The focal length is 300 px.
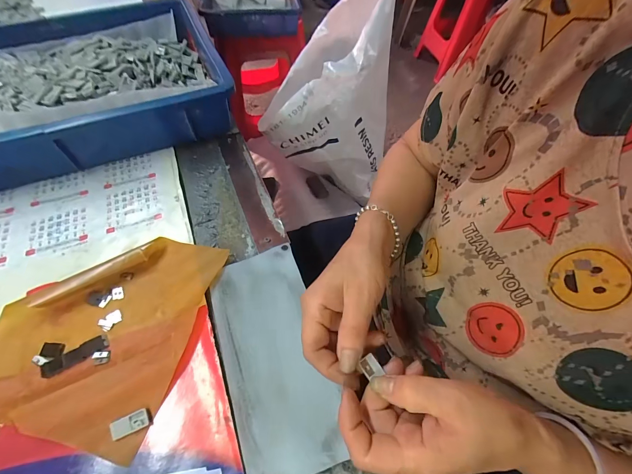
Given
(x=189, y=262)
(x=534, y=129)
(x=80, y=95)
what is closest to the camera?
(x=534, y=129)

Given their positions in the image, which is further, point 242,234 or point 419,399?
point 242,234

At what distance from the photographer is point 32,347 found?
0.279 meters

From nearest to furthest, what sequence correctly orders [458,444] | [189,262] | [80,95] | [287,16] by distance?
[458,444], [189,262], [80,95], [287,16]

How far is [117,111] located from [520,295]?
0.461 meters

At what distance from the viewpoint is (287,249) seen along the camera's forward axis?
1.100ft

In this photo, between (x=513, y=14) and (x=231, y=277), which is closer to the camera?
(x=513, y=14)

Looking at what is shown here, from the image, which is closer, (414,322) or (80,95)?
(414,322)

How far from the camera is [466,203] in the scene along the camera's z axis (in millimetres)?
271

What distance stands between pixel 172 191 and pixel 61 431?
256mm

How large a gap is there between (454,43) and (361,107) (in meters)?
1.107

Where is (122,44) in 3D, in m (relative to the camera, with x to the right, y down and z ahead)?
(-0.314, -0.312, 0.488)

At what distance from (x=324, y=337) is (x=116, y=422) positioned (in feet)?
0.611

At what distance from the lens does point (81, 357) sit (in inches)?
10.92

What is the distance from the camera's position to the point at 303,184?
3.842 ft

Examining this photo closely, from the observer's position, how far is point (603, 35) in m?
0.168

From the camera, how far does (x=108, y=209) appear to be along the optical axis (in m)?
0.371

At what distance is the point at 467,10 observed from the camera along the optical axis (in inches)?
56.32

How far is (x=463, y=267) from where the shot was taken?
0.903ft

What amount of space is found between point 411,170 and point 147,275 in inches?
12.75

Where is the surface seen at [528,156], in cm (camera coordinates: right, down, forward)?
(15.4, -5.8, 21.9)

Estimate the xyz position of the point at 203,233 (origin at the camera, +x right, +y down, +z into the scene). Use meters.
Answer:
(-0.133, -0.005, 0.356)

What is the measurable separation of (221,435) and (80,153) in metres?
0.374
